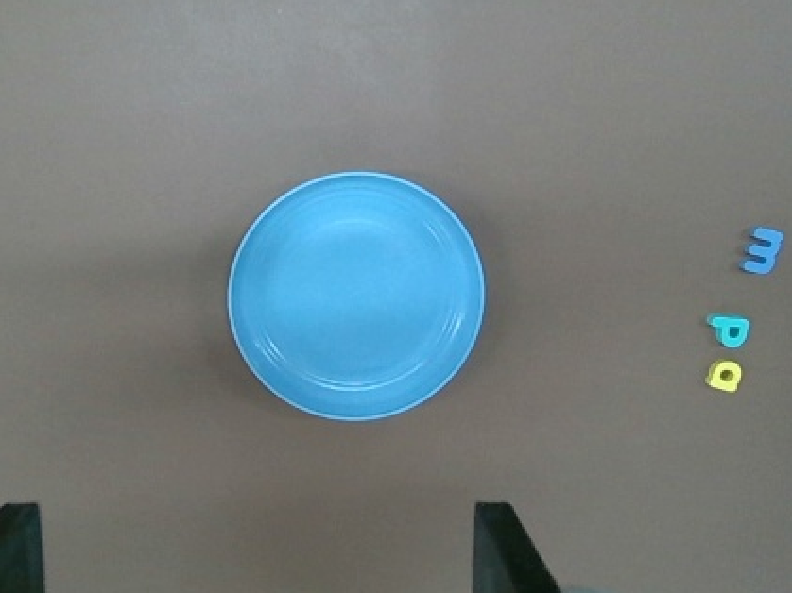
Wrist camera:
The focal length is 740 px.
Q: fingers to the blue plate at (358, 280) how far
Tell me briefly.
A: The blue plate at (358, 280) sits 42cm from the gripper's fingertips.
